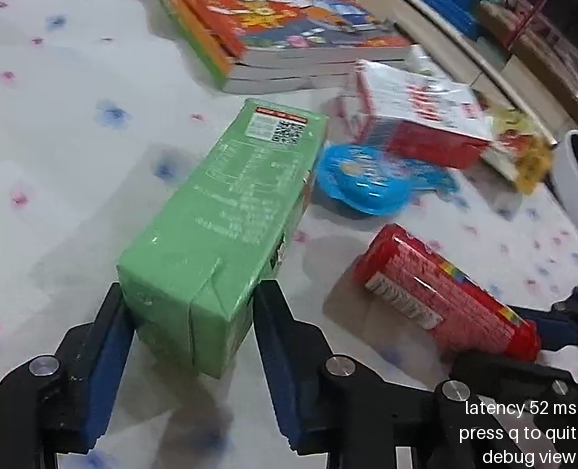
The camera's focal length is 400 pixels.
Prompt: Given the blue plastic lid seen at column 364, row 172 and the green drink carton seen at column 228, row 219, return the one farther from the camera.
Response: blue plastic lid

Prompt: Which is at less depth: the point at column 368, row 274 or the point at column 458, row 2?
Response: point at column 368, row 274

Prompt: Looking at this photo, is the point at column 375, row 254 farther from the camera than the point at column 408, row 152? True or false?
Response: False

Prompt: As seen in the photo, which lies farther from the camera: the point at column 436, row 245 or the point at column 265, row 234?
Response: point at column 436, row 245

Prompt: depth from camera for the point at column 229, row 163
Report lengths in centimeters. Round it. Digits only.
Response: 12

